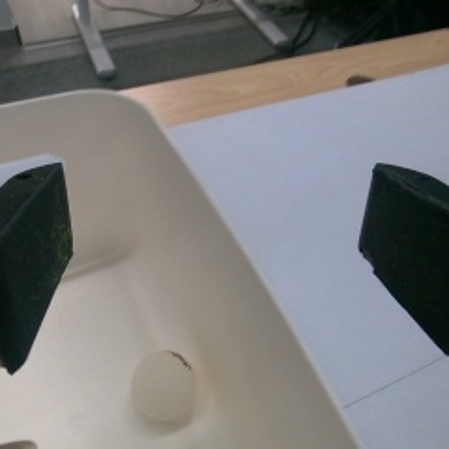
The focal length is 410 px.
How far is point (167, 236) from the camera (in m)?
0.25
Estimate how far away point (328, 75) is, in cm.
55.2
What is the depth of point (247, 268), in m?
0.17
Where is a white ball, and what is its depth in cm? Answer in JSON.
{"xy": [165, 378], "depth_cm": 27.2}
